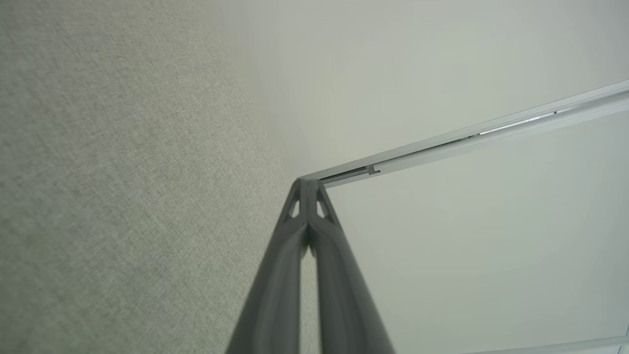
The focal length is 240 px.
Input: Tell me the distance between the spot at (381, 281) and the spot at (434, 274). Report lengths in inches. Leave out the unit.
Output: 6.4
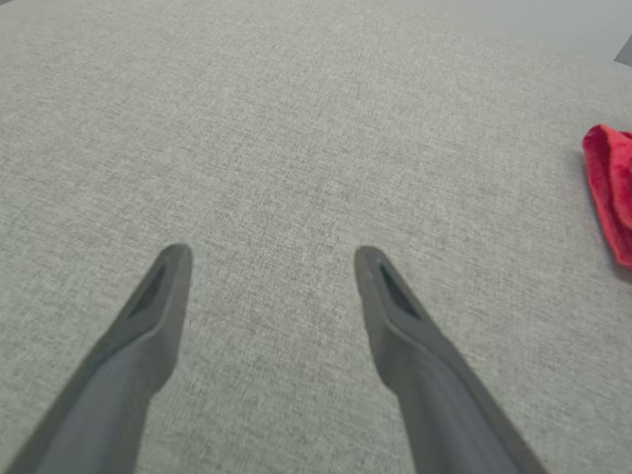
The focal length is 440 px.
Input: Tell me the distance between the spot at (284, 243) and the spot at (477, 32). Report lengths in inches. Leave out the unit.
Output: 11.6
